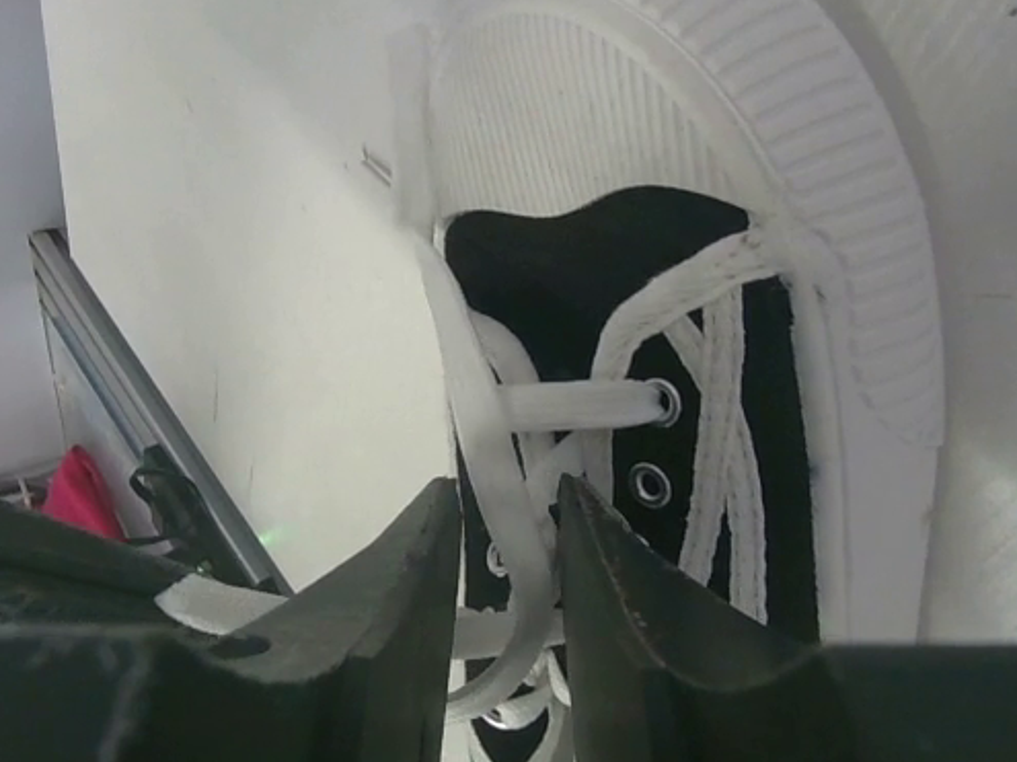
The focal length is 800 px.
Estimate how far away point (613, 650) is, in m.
0.078
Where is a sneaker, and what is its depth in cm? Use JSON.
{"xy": [662, 204], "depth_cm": 12.8}
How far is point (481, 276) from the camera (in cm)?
16.2
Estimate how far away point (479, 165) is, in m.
0.154
